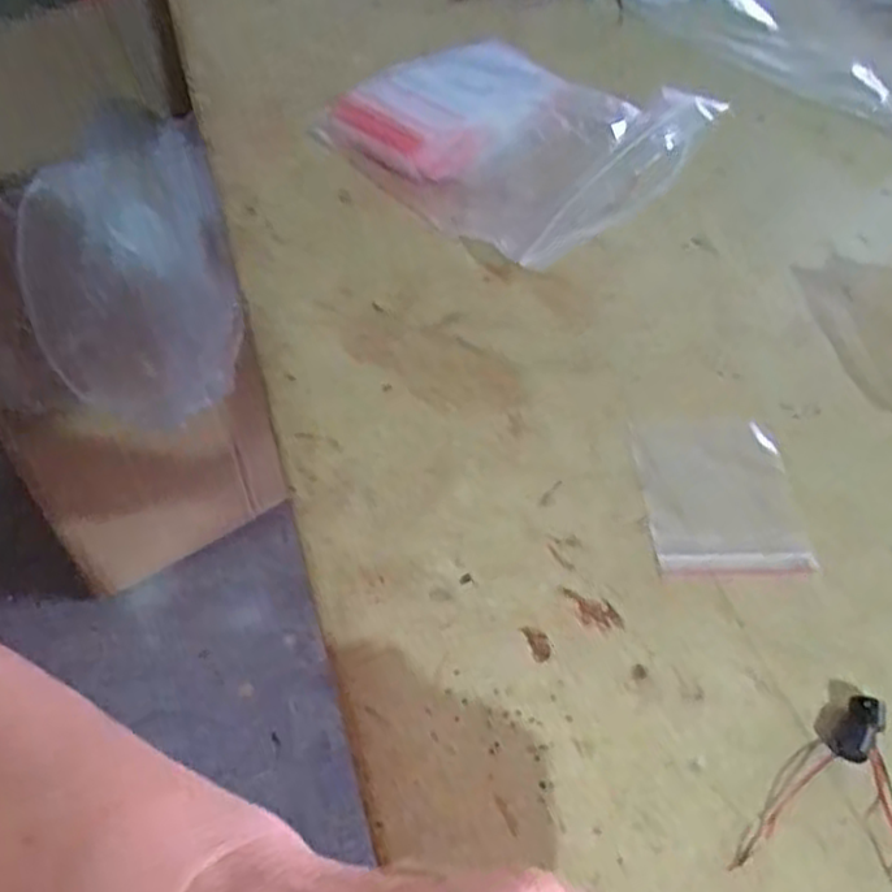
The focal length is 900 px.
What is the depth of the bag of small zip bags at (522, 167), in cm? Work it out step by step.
Edge pixels: (331, 104), (664, 191)
Real size ≈ 18.6 cm
Size in the image = sqrt((664 - 331)^2 + (191 - 104)^2) = 344 px
Depth = focal length * real size / size in the image = 900 * 18.6 / 344 = 48.7 cm
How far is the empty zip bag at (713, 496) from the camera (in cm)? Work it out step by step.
Edge pixels: (632, 430), (817, 568)
Real size ≈ 9.6 cm
Size in the image = sqrt((817 - 632)^2 + (568 - 430)^2) = 231 px
Depth = focal length * real size / size in the image = 900 * 9.6 / 231 = 37.4 cm
